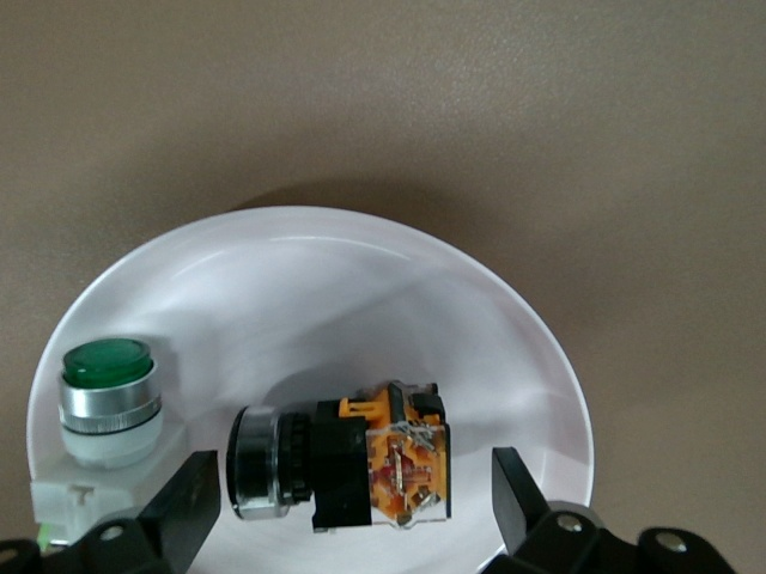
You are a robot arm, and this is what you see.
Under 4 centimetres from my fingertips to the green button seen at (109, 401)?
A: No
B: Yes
A
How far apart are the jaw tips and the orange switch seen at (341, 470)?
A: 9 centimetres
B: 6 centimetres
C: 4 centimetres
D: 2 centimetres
D
